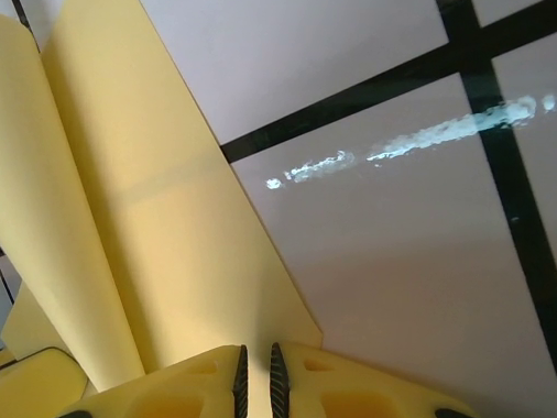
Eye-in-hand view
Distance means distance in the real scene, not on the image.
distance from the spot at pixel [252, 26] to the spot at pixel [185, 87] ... 2.0 cm
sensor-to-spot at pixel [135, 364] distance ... 11.8 cm
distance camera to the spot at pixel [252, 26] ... 7.4 cm
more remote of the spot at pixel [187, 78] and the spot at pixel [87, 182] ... the spot at pixel [87, 182]
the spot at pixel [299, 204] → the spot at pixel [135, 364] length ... 7.4 cm
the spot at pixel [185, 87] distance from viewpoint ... 8.6 cm
